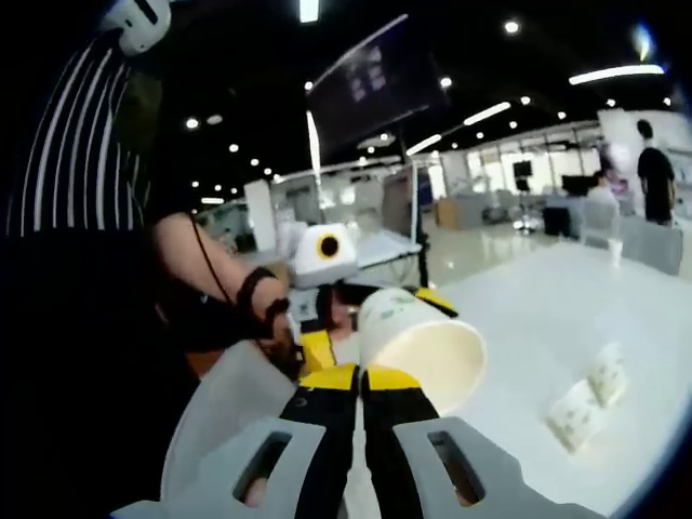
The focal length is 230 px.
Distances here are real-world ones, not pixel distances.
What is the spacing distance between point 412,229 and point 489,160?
212.77 inches

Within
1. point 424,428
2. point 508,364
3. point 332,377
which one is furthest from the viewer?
point 508,364

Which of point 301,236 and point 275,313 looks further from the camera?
point 275,313

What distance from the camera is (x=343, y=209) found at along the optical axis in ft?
18.891

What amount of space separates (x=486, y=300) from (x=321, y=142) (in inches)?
32.80

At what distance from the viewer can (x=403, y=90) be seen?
47.9cm

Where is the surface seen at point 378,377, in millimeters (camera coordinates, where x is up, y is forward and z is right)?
(-50, 92, 9)

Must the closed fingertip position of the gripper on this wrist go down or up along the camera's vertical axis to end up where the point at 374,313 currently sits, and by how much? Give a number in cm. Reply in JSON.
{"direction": "up", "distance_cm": 2.3}

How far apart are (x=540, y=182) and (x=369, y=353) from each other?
19.062 feet

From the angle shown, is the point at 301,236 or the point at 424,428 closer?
the point at 424,428

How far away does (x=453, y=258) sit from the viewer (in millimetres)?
3300

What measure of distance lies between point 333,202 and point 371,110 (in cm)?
530.7

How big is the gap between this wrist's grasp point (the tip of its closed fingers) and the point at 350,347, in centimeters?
39.8

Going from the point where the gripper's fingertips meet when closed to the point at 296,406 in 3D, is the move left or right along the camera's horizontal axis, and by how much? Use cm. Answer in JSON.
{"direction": "left", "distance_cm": 3.3}

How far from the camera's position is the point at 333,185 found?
564.7cm

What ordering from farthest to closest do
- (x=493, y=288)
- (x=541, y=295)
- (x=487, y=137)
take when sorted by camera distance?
(x=487, y=137) → (x=493, y=288) → (x=541, y=295)

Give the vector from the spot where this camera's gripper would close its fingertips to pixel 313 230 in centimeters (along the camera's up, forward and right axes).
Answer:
(8.8, 10.3, -5.7)

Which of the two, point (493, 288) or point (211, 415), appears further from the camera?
point (493, 288)

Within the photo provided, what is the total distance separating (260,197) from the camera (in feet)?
17.104

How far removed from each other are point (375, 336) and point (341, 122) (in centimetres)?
80.8

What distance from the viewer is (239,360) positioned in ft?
0.911

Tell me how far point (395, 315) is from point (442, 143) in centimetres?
591.7

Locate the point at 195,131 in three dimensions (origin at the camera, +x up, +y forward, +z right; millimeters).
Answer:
(1846, 2203, -2282)

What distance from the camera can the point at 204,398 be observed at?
0.187 meters

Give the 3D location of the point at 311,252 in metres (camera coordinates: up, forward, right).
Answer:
(0.011, 0.232, -0.047)

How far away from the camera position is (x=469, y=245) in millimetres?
3707

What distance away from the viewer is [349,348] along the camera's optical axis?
494 mm
